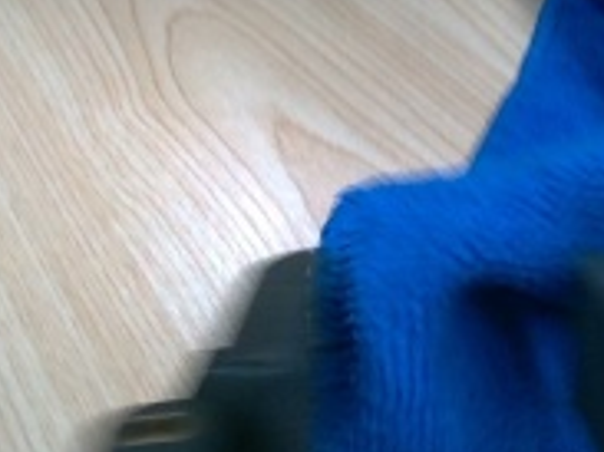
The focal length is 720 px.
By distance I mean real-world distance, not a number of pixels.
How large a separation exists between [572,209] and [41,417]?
95 millimetres

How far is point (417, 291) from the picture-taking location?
97mm

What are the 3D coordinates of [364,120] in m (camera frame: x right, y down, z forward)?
(0.014, -0.023, 0.158)

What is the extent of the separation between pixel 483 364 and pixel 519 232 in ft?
0.063

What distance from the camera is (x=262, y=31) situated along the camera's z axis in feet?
0.573

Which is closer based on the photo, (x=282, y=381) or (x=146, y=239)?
(x=282, y=381)

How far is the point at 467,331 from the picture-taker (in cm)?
9.9

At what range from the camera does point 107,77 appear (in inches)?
6.66

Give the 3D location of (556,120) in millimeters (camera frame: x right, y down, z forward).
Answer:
(53, -22, 146)

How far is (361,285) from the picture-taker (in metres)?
0.098

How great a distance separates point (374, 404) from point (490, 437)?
0.017m

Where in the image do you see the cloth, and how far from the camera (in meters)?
[516, 361], 0.102 meters

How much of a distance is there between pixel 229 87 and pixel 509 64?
6.5 centimetres

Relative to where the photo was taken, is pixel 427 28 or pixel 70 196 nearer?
pixel 70 196

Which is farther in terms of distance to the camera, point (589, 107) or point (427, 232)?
point (589, 107)

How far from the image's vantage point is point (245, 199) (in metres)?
0.149

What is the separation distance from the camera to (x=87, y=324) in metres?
0.136

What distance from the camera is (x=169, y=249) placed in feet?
0.472
